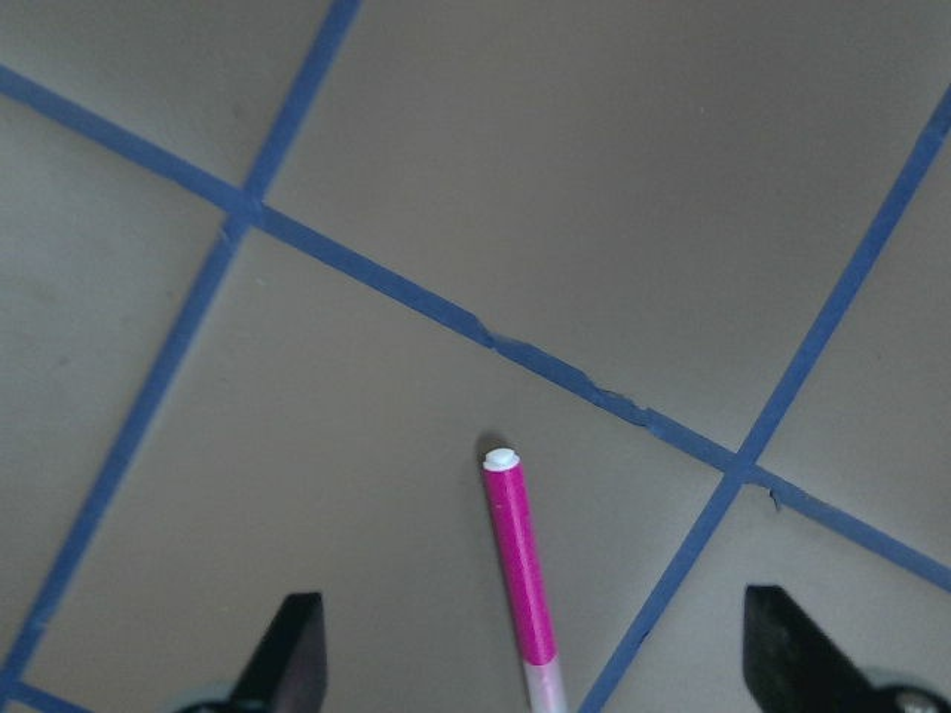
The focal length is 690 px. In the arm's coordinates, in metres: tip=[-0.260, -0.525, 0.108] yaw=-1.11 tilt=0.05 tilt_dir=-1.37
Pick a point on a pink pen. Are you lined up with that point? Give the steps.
Pink pen: pixel (502, 467)
Spot straight below the gripper: (491, 453)
Offset right in the image ≈ 0.005 m
Offset up in the image ≈ -0.005 m
Image right, in the arm's axes = (cos(yaw), sin(yaw)) = (cos(-1.11), sin(-1.11)) = (0.445, -0.896)
Image up, in the arm's axes = (-sin(yaw), cos(yaw)) = (0.896, 0.445)
Move = offset right × image right + offset up × image up = 0.005 × (0.445, -0.896) + (-0.005) × (0.896, 0.445) = (-0.002, -0.007) m
New position = tip + move = (-0.260, -0.525) + (-0.002, -0.007) = (-0.262, -0.532) m
Length of the move = √((-0.002)² + (-0.007)²) = 0.007 m
Lined up (within 0.02 m)? 0.007 < 0.02, so yes
